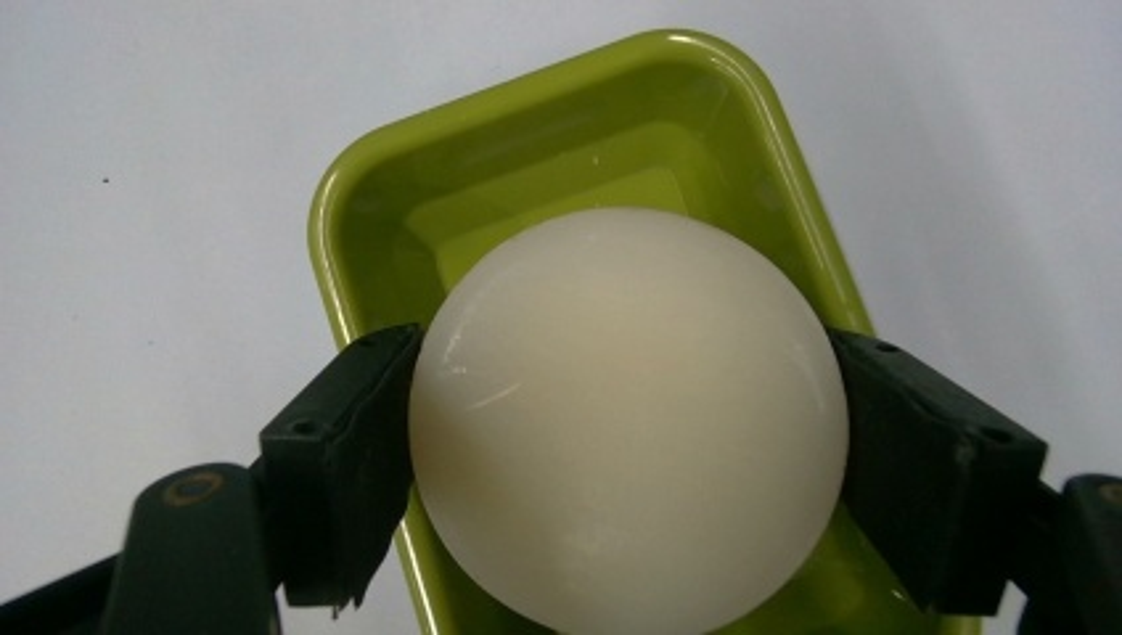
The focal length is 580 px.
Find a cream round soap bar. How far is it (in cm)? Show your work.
Position in the image: (628, 432)
Edges: (411, 422), (845, 422)
Size in pixels = 845 - 411 = 434 px
Real size ≈ 6.0 cm
Distance from the camera = focal length · real size / size in pixels = 580 · 6.0 / 434 = 8.0 cm
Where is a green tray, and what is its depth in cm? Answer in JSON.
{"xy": [644, 125], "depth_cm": 12.4}
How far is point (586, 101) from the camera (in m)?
0.112
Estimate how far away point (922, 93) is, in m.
0.139
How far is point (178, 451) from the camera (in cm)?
14.4
